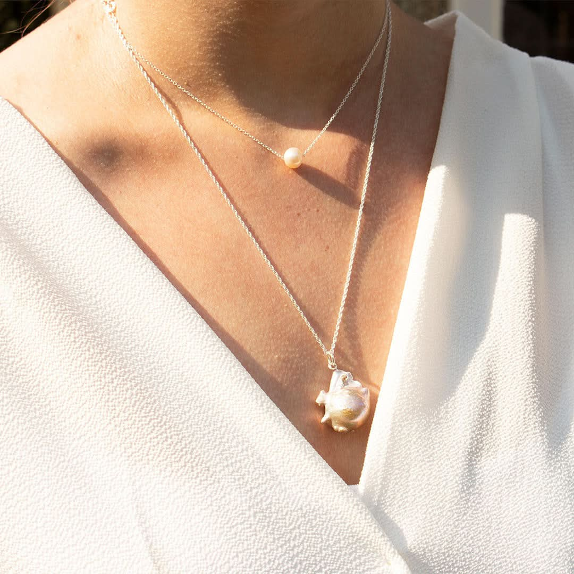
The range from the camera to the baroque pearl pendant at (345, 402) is 54.3 centimetres.
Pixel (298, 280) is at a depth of 58.3 centimetres.
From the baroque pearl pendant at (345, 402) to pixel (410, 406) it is 2.7 centimetres.
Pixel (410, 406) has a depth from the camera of 54.5 centimetres.
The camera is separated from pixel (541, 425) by 54.9 centimetres.
